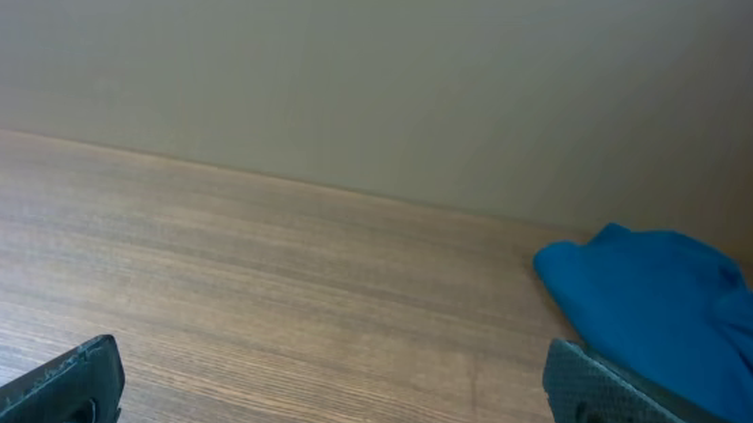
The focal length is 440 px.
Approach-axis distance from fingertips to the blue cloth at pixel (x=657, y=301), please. The blue cloth at pixel (x=657, y=301) is 269 mm ahead.
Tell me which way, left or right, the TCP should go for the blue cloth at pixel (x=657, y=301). Going by the photo, right.
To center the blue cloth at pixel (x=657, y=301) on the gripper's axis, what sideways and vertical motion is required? In the end effector's frame, pointing the fingers straight at the blue cloth at pixel (x=657, y=301) calls for a shift of 297 mm to the right and 192 mm down.
